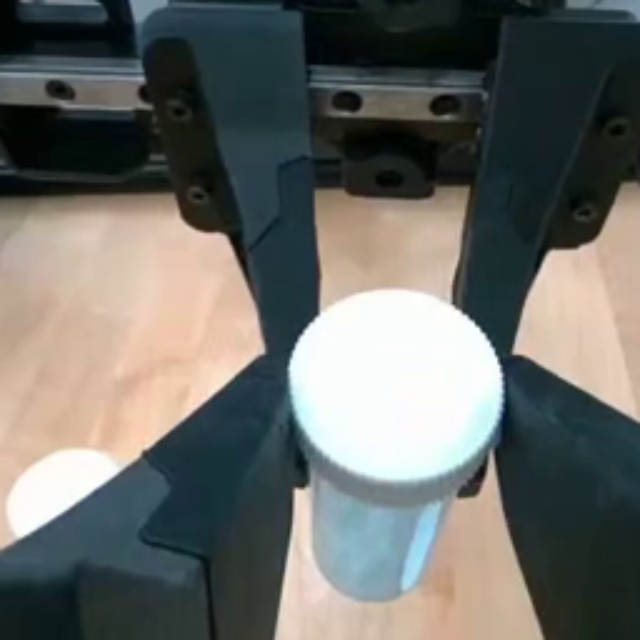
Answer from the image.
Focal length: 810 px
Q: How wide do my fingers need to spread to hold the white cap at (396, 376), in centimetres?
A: around 2.5 centimetres
